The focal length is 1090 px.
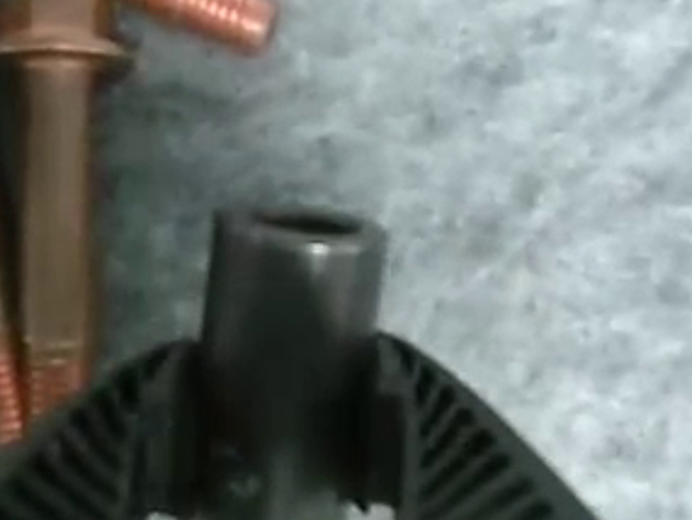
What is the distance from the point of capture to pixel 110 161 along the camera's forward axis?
5.88 inches

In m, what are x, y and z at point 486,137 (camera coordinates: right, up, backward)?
(0.019, 0.017, -0.147)

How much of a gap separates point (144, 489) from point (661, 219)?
76 mm

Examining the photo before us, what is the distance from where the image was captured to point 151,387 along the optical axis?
0.374 feet

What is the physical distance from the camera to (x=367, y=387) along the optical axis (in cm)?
12.0

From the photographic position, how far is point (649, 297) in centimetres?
14.5

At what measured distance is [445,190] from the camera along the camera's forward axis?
14.7cm

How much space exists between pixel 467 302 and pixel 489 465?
0.043m

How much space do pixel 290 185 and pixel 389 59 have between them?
0.022m

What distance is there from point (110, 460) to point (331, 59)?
66 mm

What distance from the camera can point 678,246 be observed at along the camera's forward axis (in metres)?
0.145

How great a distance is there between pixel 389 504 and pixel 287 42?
0.066 metres

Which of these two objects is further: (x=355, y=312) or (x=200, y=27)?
(x=200, y=27)

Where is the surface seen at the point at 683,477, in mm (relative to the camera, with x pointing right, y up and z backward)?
(43, -28, -145)

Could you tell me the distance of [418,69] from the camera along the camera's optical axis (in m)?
0.148

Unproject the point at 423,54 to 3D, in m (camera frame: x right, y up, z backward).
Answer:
(0.011, 0.028, -0.148)

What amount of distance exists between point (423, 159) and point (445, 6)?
0.021 meters

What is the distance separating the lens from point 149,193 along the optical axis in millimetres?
149

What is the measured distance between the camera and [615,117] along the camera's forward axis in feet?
0.478

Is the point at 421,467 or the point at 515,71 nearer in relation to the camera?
the point at 421,467
